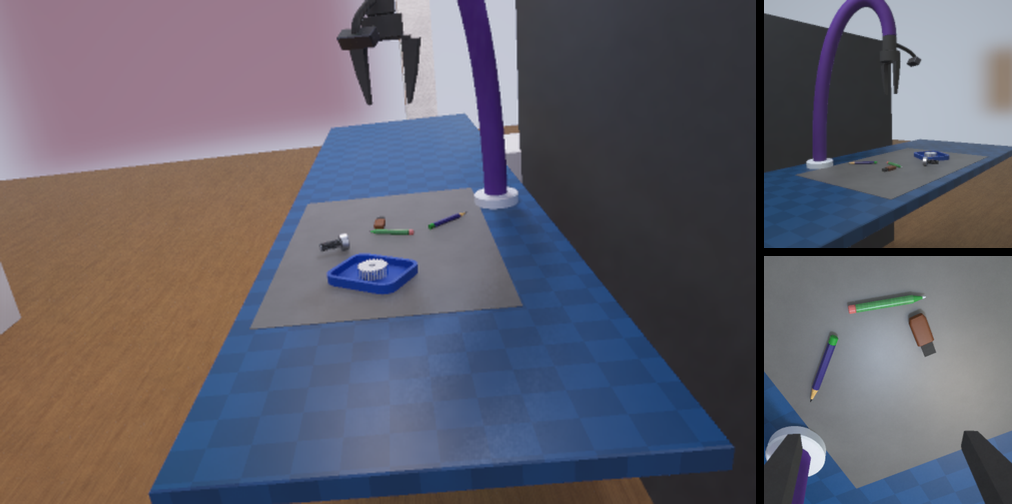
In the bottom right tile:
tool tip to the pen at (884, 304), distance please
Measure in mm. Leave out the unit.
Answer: 235
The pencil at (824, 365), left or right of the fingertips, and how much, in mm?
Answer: left 52
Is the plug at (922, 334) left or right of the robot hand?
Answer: right
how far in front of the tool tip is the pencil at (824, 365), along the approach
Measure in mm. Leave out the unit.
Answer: 233
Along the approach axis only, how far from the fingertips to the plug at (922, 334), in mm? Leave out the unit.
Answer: 232
